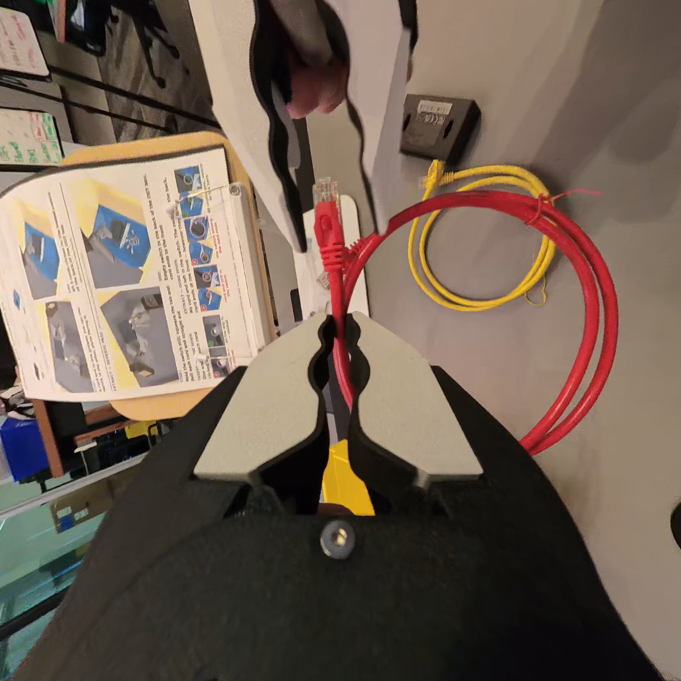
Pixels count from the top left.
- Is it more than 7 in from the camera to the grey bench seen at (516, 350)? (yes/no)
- Yes
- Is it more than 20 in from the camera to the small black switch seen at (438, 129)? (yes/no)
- No
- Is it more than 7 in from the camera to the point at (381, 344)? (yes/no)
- No
